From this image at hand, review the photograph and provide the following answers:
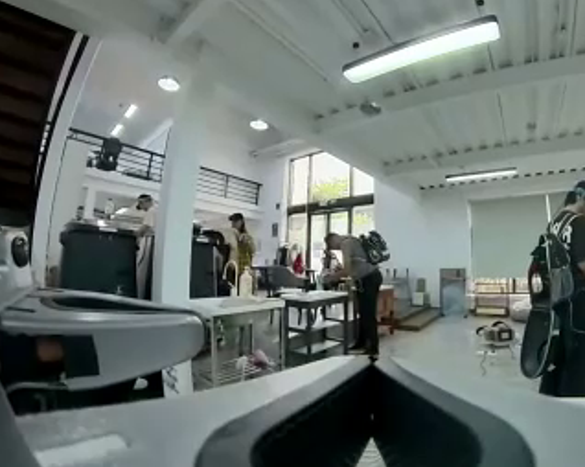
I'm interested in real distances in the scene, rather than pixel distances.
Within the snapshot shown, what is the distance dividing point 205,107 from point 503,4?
2.430 metres

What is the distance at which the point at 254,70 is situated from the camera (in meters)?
2.527

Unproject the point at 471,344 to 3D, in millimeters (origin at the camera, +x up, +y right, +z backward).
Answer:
(-1533, 2268, -3006)

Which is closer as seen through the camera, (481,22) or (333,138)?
(481,22)

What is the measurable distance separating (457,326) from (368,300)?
226.3 cm

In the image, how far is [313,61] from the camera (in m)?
2.290

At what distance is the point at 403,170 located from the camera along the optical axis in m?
4.264

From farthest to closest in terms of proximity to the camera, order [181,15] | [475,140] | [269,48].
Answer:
1. [475,140]
2. [269,48]
3. [181,15]

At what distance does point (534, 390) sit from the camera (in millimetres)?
1519

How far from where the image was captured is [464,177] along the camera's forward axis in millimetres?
3801

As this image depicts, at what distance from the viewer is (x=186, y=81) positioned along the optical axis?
221.8cm

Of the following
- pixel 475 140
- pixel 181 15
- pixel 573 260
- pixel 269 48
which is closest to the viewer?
pixel 573 260

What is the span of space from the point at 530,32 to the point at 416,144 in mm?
2374

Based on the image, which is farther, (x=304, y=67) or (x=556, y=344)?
(x=304, y=67)

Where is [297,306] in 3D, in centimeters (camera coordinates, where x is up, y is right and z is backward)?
(-71.5, 3.0, -274.9)

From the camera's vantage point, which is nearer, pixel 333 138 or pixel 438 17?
pixel 438 17

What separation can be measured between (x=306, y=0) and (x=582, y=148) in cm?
391.0

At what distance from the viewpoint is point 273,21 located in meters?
1.859

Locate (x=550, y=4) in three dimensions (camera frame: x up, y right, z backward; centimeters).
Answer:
(162.4, 164.1, -99.9)

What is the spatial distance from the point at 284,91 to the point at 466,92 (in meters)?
1.859

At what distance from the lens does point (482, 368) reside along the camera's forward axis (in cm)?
221.1

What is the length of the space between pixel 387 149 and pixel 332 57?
83.53 inches

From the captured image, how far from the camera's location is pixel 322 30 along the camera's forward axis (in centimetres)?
189.6
